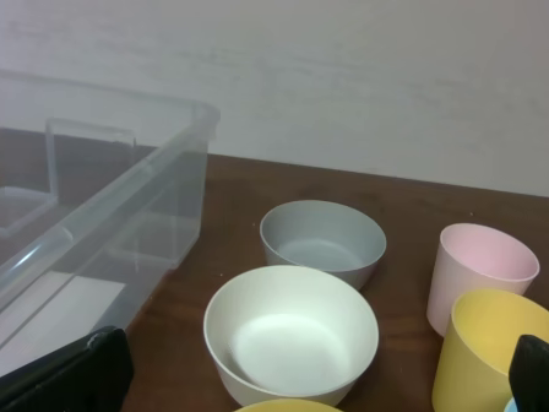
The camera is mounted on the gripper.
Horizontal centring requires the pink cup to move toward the left.
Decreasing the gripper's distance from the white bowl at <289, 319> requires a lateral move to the left.
